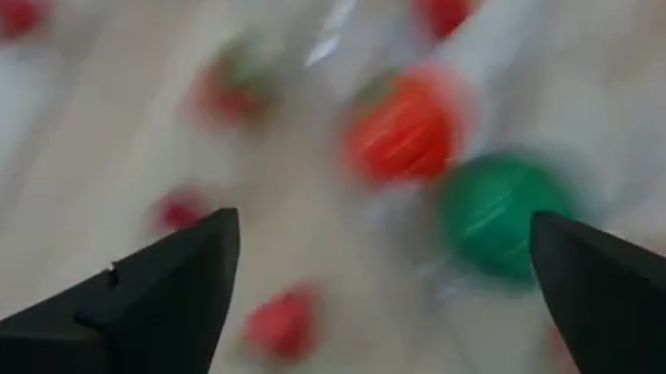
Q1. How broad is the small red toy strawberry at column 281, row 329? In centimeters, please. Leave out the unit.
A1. 3

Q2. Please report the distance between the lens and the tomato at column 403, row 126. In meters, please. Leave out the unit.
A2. 0.19

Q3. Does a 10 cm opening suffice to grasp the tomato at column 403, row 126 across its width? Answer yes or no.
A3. yes

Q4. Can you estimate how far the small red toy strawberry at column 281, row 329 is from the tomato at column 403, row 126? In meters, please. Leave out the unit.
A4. 0.10

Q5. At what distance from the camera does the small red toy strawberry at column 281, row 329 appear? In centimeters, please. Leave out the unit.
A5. 21

